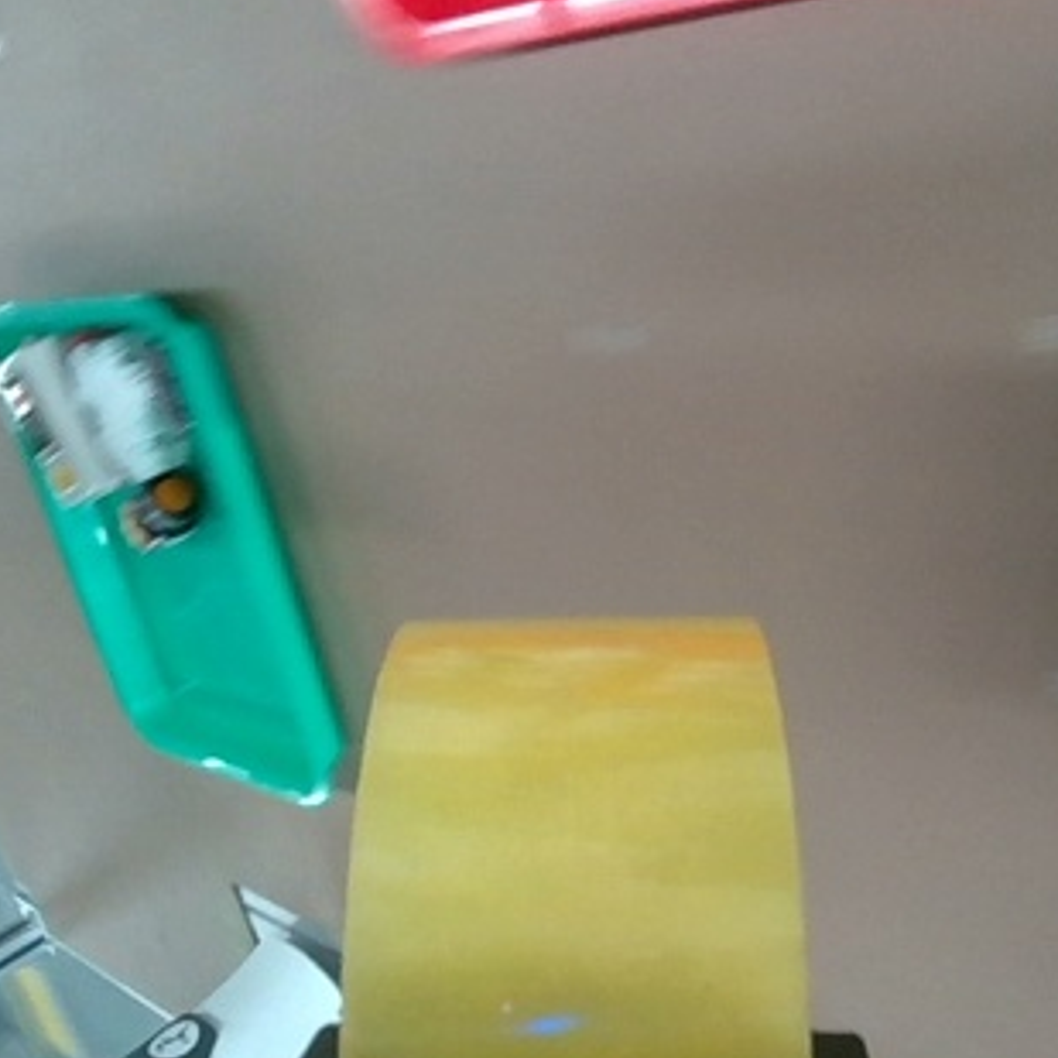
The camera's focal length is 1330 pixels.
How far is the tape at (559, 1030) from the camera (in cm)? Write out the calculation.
True size ≈ 5.0 cm
Edges: (344, 1030), (806, 1030)
Apparent size = 806 − 344 = 462 px
Depth = focal length × true size / apparent size = 1330 × 5.0 / 462 = 14.4 cm
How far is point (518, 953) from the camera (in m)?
0.146
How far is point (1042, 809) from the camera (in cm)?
51.4
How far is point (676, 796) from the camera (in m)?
0.154
